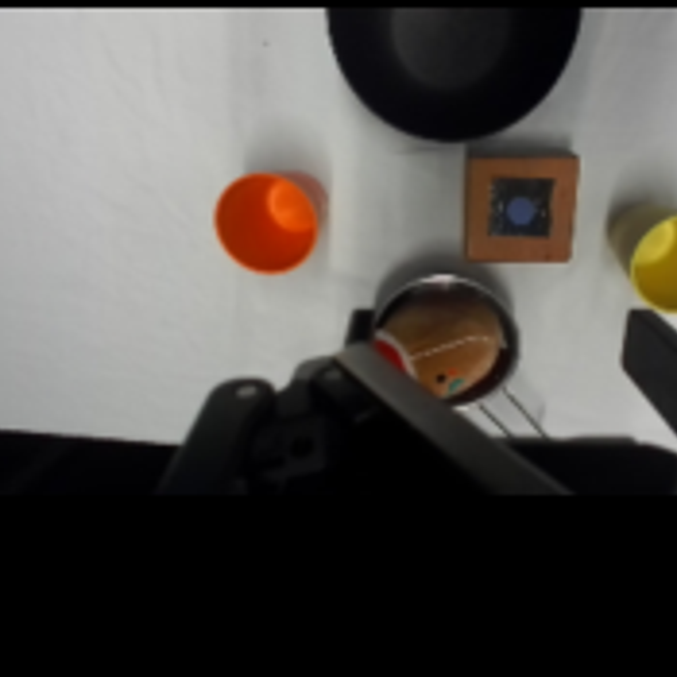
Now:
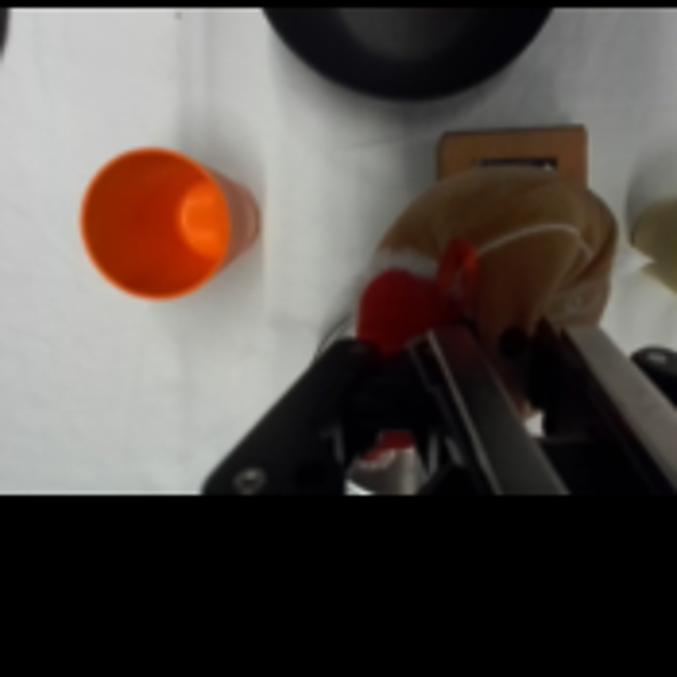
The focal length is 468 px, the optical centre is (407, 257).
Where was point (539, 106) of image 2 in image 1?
[548, 126]
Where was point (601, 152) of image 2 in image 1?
[594, 165]
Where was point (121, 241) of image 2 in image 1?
[238, 230]
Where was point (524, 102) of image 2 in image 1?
[536, 123]
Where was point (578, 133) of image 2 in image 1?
[573, 161]
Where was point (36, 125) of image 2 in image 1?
[158, 128]
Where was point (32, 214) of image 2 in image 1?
[159, 195]
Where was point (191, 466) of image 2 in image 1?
[278, 374]
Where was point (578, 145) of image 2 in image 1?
[572, 171]
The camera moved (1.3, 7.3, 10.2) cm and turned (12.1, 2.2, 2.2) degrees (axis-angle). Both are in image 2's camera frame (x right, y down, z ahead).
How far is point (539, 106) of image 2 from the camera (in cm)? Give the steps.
Same point in image 1: (548, 126)
Lens distortion: small
Corrected for the turn = (548, 126) rotated by (-12.1, -2.2, -2.2) degrees = (521, 224)
Disparity in y = 224 - 106 = 118 px
Pixels from centre = 224 - 257 = -33 px
Depth = (focal length · move down - pixels from centre · move ahead) / disparity = (468 · 7.3 - (-33) · 10.2) / 118 = (3416.4 - (-336.6)) / 118 = 3753 / 118 = 31.8 cm
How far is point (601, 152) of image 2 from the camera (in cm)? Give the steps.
Same point in image 1: (594, 165)
Lens distortion: small
Corrected for the turn = (594, 165) rotated by (-12.1, -2.2, -2.2) degrees = (568, 259)
Disparity in y = 259 - 152 = 107 px
Pixels from centre = 259 - 257 = 2 px
Depth = (focal length · move down - pixels from centre · move ahead) / disparity = (468 · 7.3 - 2 · 10.2) / 107 = (3416.4 - 20.4) / 107 = 3396 / 107 = 31.7 cm
